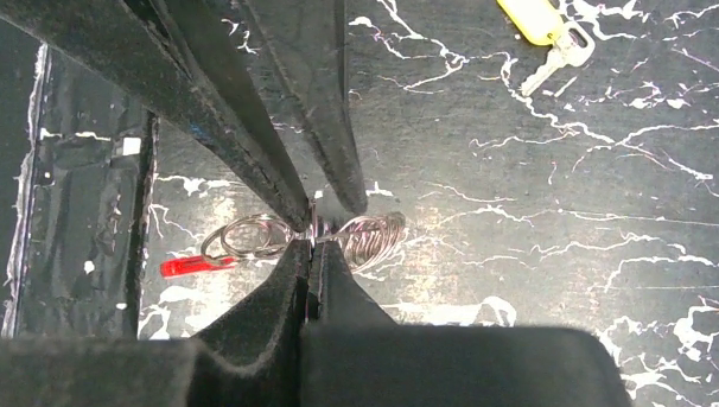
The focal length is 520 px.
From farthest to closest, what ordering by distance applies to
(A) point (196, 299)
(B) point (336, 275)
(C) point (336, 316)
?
(A) point (196, 299), (B) point (336, 275), (C) point (336, 316)

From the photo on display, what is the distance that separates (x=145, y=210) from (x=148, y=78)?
0.219m

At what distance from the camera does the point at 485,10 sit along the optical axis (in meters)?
0.307

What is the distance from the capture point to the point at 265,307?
0.092 metres

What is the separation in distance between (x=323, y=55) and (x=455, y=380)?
0.082 m

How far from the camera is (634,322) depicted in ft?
0.988

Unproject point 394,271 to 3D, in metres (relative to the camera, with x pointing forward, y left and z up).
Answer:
(0.298, -0.020, -0.039)

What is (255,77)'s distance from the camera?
30.1 centimetres

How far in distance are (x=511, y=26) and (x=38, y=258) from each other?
1.018 feet

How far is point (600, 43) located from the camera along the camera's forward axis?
12.13 inches

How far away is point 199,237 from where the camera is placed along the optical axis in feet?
0.968

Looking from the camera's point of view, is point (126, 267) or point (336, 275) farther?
point (126, 267)

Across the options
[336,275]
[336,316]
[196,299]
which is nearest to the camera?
[336,316]

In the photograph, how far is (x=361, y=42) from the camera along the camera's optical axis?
0.304 m

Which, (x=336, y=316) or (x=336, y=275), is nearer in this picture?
(x=336, y=316)

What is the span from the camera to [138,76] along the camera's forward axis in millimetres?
95

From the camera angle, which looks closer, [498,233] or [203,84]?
[203,84]

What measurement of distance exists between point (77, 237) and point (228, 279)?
0.092 m

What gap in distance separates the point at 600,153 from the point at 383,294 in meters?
0.152

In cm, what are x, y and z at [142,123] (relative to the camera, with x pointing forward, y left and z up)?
(29.9, 12.9, 4.7)

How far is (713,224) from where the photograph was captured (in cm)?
30.5

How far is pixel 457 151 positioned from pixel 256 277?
13.7 cm

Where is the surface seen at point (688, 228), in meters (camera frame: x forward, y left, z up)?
(0.305, -0.191, -0.014)
